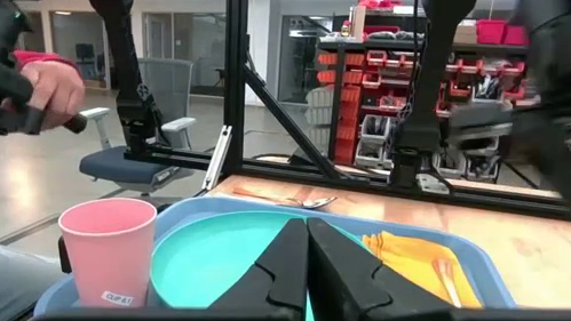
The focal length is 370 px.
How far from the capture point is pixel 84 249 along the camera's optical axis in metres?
0.292

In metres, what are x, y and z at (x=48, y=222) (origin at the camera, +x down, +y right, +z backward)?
(0.363, -1.396, -2.097)

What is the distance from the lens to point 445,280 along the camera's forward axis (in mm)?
435

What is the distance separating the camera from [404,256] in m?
0.480

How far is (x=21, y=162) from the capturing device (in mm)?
3164

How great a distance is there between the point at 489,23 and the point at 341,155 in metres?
1.108

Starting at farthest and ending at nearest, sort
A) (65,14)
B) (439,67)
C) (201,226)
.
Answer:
(65,14), (439,67), (201,226)

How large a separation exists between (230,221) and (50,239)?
6.375ft

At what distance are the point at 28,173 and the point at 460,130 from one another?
137.47 inches

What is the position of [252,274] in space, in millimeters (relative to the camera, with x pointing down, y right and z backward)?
(22, -6, -70)

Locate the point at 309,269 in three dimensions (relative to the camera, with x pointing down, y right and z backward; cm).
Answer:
(2.6, 0.6, -8.8)

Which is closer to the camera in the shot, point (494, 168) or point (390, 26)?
point (494, 168)

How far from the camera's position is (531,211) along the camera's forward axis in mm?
673

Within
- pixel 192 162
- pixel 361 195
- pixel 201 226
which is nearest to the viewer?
pixel 201 226

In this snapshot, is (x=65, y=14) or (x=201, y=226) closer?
(x=201, y=226)

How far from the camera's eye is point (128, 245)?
30.1 cm

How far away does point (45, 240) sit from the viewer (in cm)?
194.5

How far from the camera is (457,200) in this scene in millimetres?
700

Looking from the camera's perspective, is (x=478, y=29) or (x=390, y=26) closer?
(x=478, y=29)

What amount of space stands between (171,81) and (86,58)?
118.74 inches

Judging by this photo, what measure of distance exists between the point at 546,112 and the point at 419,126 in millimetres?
404

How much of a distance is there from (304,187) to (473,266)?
1.118 ft

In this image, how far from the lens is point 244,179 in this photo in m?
0.763
